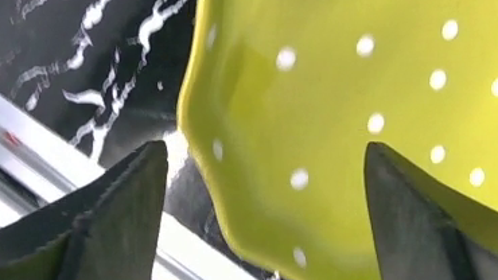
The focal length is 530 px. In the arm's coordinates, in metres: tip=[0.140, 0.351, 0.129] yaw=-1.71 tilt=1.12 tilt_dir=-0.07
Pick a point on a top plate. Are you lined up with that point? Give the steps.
Top plate: pixel (482, 54)
Where the gripper would land, going straight down: (283, 172)
Error right in the image ~ 0.079 m
Error up in the image ~ 0.047 m
Image right, in the arm's axes = (cos(yaw), sin(yaw)) = (cos(-1.71), sin(-1.71)) = (-0.139, -0.990)
Image up, in the arm's axes = (-sin(yaw), cos(yaw)) = (0.990, -0.139)
Move = error right * image right + error up * image up = 0.079 * (-0.139, -0.990) + 0.047 * (0.990, -0.139) = (0.036, -0.085) m
Target = tip + move = (0.140, 0.351) + (0.036, -0.085) = (0.176, 0.266) m
Length of the move = sqrt(0.036**2 + (-0.085)**2) = 0.092 m
Lined up (within 0.02 m)? 0.092 >= 0.02, so no
